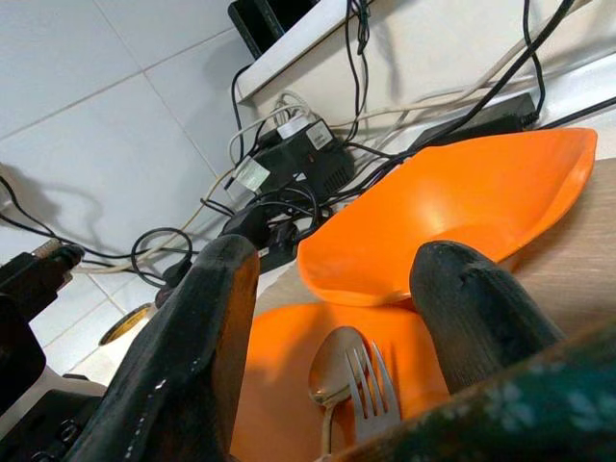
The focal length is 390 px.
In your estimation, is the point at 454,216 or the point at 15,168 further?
the point at 15,168

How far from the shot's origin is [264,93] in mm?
742

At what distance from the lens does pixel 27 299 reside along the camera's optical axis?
0.131m

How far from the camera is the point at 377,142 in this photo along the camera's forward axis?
573mm

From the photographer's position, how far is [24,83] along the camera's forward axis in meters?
0.586

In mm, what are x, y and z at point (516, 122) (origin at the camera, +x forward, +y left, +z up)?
(374, -203, 102)

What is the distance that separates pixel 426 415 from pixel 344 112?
593mm

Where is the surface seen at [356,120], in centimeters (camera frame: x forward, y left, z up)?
(57.4, -7.3, 15.8)

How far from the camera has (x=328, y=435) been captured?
192 millimetres

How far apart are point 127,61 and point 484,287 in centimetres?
75.0

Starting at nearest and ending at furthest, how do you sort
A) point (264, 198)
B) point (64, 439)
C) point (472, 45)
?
point (64, 439), point (472, 45), point (264, 198)

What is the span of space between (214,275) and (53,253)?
0.102m

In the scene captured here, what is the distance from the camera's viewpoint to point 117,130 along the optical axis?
0.656 metres

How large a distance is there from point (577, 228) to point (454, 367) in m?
0.207

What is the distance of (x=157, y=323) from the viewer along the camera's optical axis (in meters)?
0.064

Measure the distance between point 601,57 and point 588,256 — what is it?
0.245 m

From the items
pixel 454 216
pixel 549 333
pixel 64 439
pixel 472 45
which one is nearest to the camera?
pixel 549 333

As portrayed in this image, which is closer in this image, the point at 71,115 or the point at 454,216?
the point at 454,216

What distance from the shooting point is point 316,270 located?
0.918 ft

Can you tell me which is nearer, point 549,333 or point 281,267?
point 549,333

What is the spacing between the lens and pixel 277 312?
0.320m

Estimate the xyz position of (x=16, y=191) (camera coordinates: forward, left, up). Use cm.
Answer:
(57.0, 42.9, 5.4)
